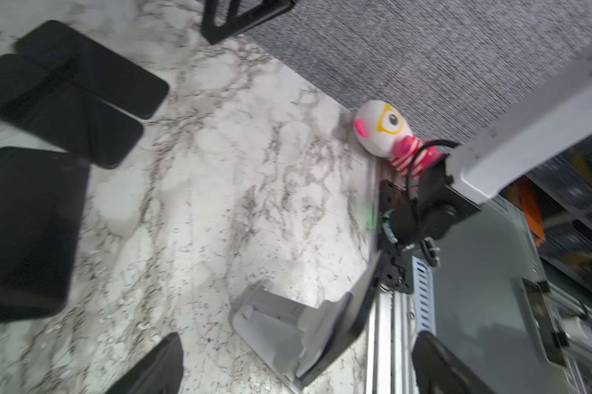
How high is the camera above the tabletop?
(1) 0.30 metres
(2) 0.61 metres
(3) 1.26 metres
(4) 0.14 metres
1
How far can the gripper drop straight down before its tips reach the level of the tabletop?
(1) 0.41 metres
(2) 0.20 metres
2
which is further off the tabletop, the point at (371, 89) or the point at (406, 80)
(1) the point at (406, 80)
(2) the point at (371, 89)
1
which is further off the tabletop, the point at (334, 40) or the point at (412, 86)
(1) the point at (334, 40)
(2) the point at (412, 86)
2
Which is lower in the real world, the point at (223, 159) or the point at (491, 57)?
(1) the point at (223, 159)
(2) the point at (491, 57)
1
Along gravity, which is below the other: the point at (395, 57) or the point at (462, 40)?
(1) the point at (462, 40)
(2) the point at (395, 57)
2
